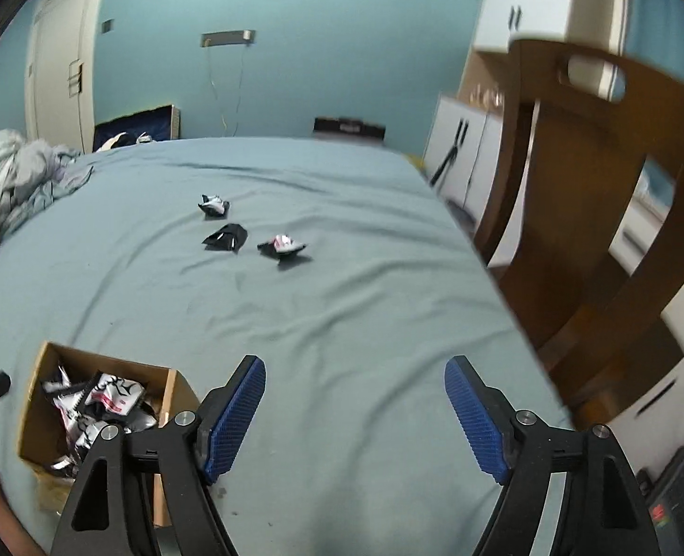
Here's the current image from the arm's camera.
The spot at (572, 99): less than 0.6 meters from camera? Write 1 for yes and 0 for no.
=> 1
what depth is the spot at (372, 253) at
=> 46.8 centimeters
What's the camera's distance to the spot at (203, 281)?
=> 36.9 centimeters
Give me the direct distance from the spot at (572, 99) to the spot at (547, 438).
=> 50.2 centimeters
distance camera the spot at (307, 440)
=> 24.0 centimeters
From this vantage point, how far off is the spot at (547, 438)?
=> 5.7 centimeters
